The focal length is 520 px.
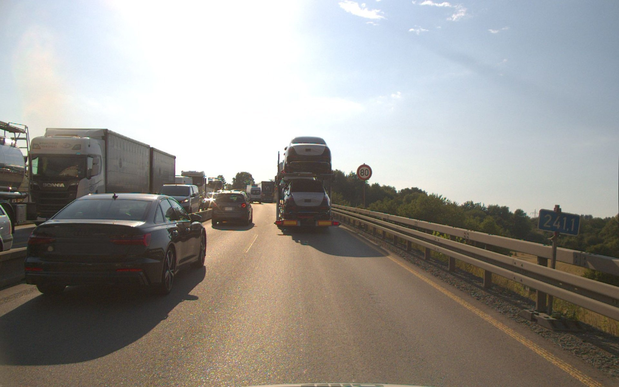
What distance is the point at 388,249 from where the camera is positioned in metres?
14.9

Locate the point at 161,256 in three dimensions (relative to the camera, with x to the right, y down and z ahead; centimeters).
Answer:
(-211, 87, 718)

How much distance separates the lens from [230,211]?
23.5 metres

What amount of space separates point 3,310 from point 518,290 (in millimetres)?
7886

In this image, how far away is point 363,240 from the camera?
17.6 meters

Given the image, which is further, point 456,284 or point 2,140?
point 2,140

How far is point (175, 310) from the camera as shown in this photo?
6742 millimetres

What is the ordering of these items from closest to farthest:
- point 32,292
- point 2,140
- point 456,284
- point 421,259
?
point 32,292
point 456,284
point 421,259
point 2,140

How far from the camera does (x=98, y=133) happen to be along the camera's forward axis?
73.1ft

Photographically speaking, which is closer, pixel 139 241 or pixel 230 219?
pixel 139 241

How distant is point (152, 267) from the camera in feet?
22.6

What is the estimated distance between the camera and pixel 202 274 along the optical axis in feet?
31.9

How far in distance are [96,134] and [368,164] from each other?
1241cm

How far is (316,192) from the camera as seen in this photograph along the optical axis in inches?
800

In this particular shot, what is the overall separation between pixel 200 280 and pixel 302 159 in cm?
1150

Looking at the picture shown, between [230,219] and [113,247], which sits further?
[230,219]

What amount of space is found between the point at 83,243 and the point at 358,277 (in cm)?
516

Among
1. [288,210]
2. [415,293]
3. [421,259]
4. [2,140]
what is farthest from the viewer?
[288,210]

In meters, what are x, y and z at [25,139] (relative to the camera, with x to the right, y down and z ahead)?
(-9.32, -1.57, 16.80)

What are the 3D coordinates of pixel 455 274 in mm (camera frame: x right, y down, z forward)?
(2832, 1609, 10497)

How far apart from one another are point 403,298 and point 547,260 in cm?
207

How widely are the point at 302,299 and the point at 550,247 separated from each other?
3459 mm

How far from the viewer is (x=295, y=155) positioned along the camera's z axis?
20.1m
